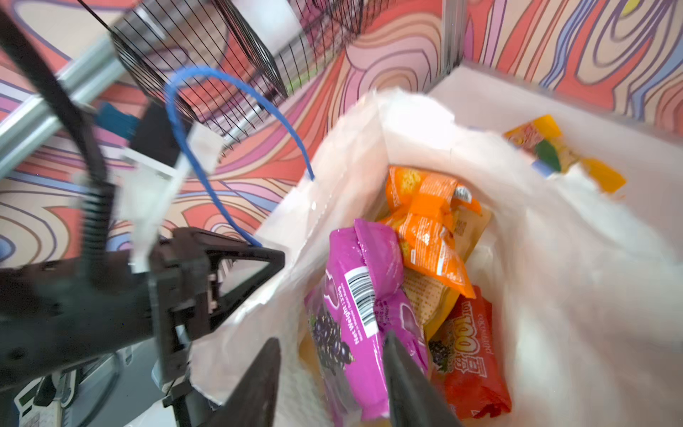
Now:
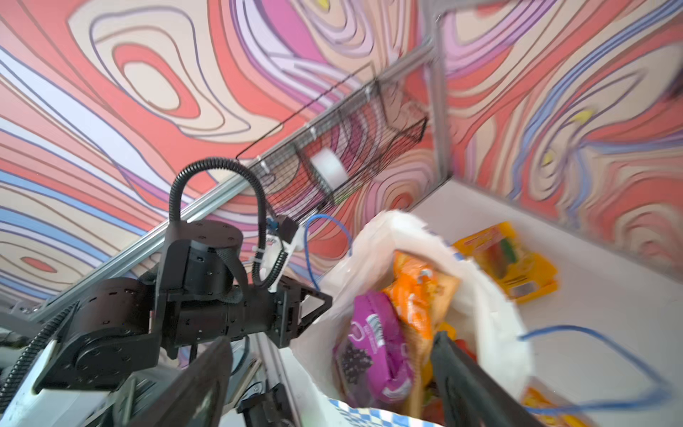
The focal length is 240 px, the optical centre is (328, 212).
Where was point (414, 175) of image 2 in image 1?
[411, 60]
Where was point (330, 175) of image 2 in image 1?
[270, 32]
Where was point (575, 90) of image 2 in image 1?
out of view
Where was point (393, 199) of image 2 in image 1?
hidden
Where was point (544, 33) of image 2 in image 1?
out of view
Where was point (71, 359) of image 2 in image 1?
moved
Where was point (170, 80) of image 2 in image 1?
out of view
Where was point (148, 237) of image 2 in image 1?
out of view
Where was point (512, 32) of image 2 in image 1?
out of view
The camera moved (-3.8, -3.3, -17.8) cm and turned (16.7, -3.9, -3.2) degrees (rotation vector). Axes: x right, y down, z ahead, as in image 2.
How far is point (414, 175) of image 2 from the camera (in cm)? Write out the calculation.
Match in image 1: (411, 60)
Lens distortion: small, but non-square pixels can throw off triangulation
Depth by eye ≈ 78.8 cm
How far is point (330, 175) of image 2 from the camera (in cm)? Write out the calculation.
Match in image 1: (270, 32)
Lens distortion: small, but non-square pixels can throw off triangulation
Depth by eye ≈ 46.8 cm
